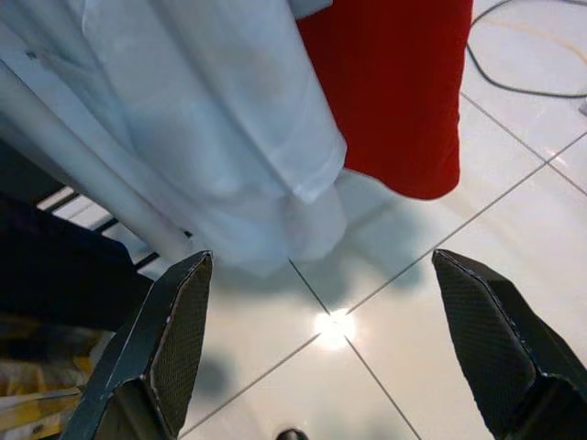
<question>What's the depth to the surface at column 368, row 302 in mm? Just the number.</question>
<answer>722</answer>
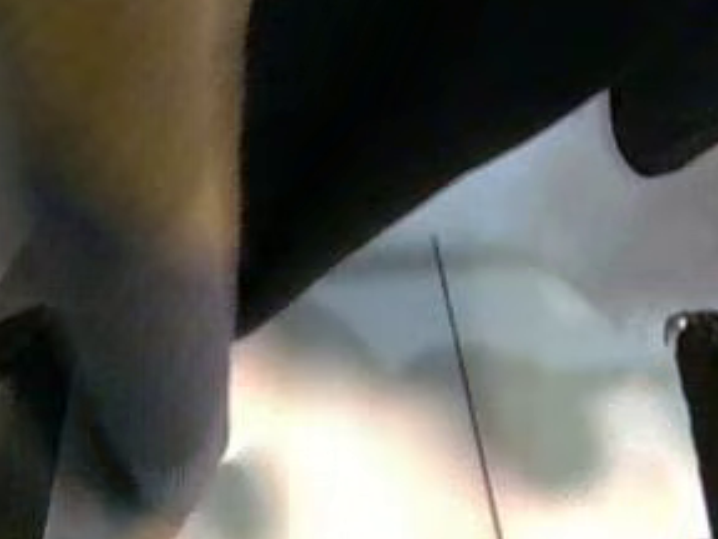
<question>What's the depth to the cloth located at column 66, row 76 in mm? Just the number.</question>
<answer>77</answer>
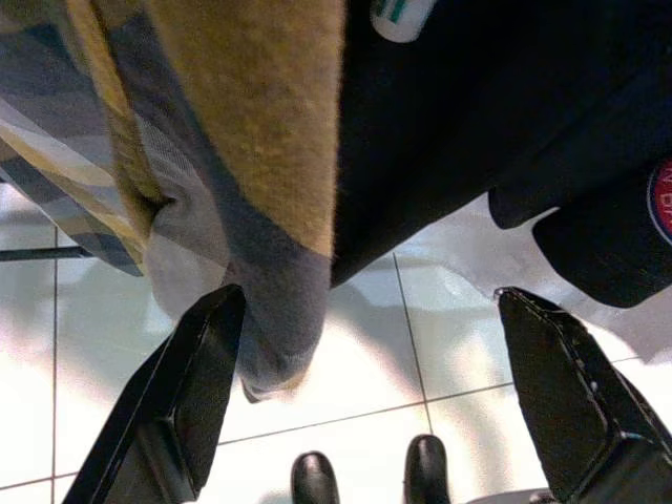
<question>What's the depth to the floor tiles located at column 347, row 357 in mm? Just the number.</question>
<answer>681</answer>
